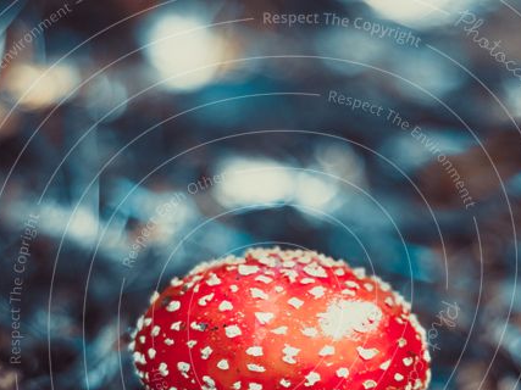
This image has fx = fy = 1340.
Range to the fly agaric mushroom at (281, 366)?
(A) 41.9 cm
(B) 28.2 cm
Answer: (A)
